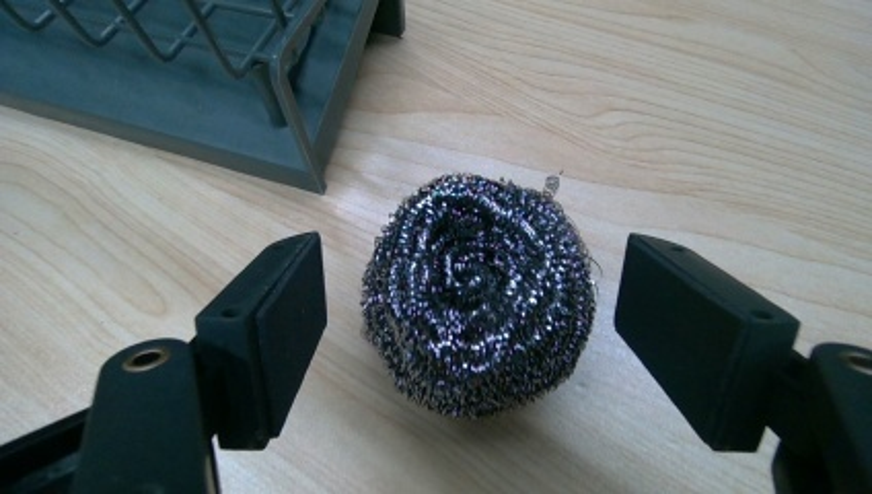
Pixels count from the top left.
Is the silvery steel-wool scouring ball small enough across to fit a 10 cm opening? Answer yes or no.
yes
